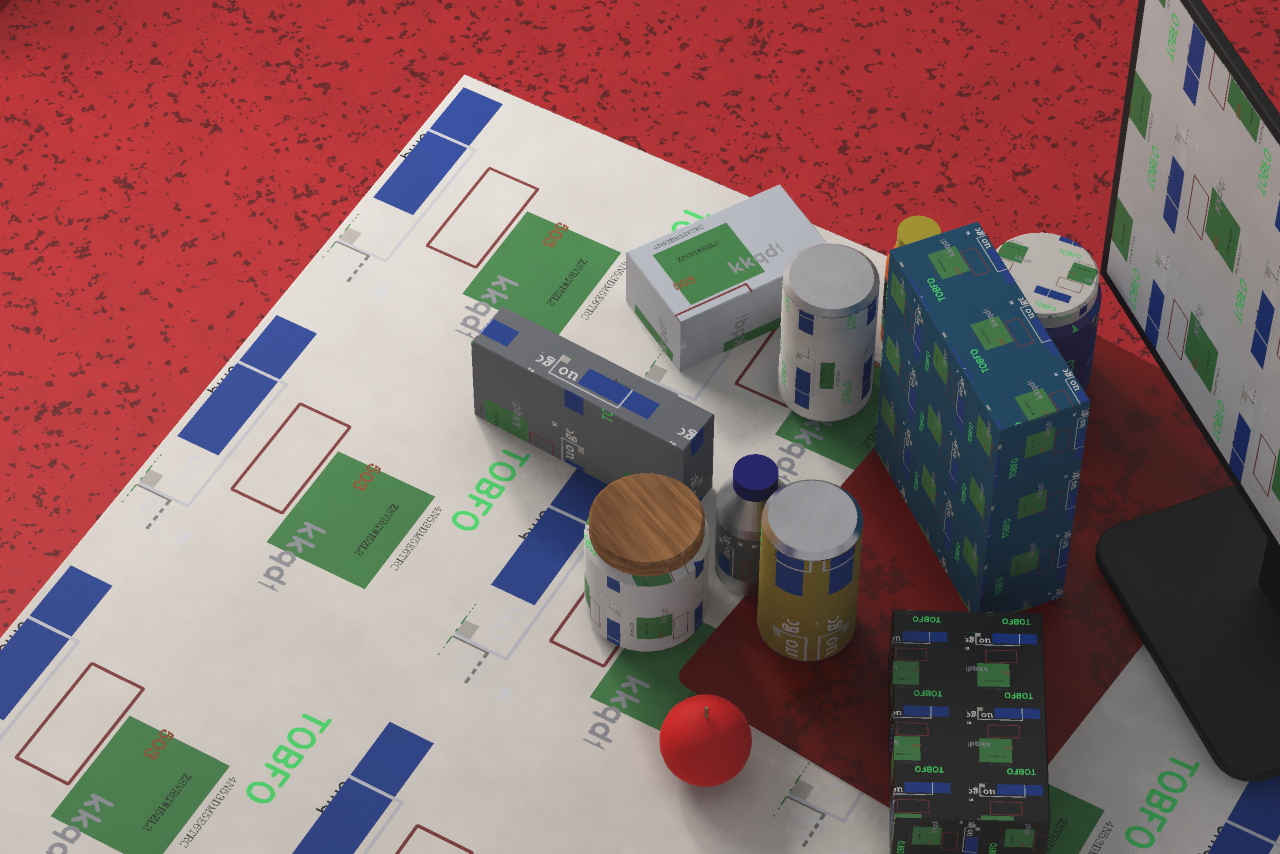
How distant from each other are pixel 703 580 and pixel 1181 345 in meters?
0.356

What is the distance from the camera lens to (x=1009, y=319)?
2.618 metres

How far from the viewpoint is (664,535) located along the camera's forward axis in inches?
104.47

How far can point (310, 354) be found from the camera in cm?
287.6

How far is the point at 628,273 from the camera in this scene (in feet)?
9.438

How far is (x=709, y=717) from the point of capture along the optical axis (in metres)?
2.618

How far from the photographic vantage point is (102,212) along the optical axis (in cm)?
396.3

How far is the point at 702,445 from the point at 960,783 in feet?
1.039

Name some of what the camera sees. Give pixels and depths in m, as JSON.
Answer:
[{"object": "box", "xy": [718, 277], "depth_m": 2.848}]

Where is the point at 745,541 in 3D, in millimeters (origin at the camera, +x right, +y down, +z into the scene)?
(70, 76, 2697)

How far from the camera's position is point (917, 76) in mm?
4077

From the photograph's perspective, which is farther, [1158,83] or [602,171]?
[602,171]

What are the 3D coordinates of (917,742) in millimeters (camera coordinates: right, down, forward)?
(177, 202, 2597)

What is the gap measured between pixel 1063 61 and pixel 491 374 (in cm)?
144.0

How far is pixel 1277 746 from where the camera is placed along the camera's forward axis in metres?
2.658

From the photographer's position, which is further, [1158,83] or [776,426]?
[776,426]

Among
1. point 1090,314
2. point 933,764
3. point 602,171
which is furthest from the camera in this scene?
point 602,171

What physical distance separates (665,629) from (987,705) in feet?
0.742
